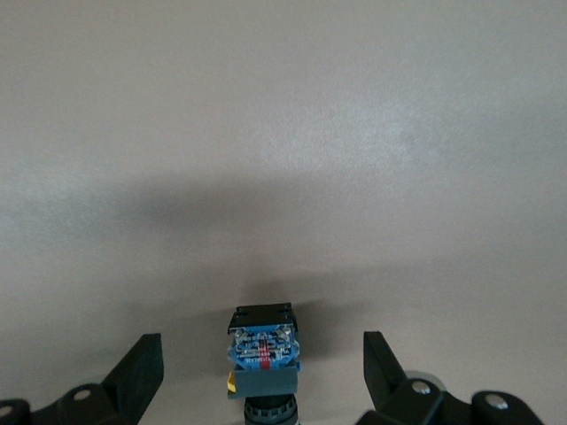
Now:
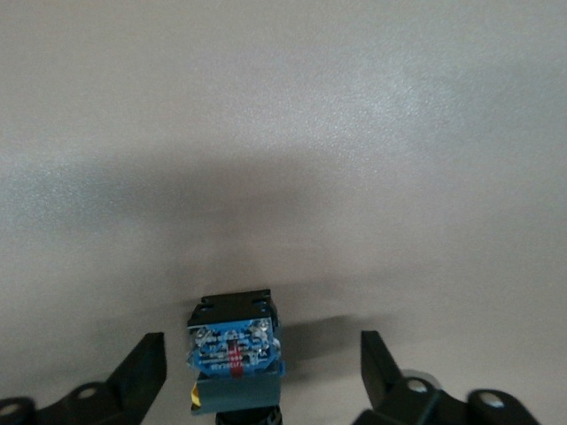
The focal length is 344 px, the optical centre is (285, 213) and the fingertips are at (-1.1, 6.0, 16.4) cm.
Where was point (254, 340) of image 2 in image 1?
[280, 340]
